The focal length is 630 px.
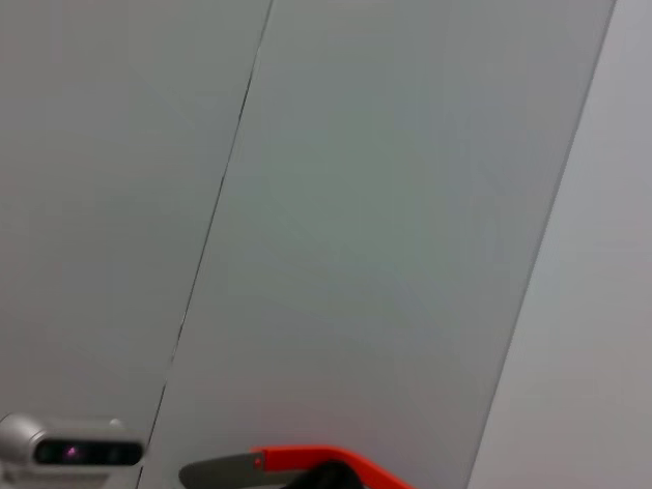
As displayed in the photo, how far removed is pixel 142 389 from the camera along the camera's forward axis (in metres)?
0.672

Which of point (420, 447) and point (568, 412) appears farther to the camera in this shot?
point (420, 447)

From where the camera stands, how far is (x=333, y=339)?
2.334 ft

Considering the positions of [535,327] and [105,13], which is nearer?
[105,13]

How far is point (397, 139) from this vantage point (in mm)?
692

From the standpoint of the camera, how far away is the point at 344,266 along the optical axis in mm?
701

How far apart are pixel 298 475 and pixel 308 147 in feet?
1.159

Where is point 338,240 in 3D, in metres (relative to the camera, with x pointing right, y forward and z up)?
(0.014, 0.695, 0.004)

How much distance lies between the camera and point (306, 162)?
673 mm

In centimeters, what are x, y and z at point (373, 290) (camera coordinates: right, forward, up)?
(5.4, 71.3, -5.3)

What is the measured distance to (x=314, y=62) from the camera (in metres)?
0.659

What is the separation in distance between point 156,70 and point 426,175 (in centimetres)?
30.7

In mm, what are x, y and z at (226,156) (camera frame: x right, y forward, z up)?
(-103, 654, 91)

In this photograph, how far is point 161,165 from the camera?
2.104 feet

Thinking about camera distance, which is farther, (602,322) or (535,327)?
(535,327)

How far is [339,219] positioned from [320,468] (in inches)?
10.75

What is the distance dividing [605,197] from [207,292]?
0.438 metres

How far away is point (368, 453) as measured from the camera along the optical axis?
0.739 metres

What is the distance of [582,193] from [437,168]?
16.4cm

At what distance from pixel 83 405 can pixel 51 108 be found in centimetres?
30.3

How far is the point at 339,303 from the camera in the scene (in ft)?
2.318
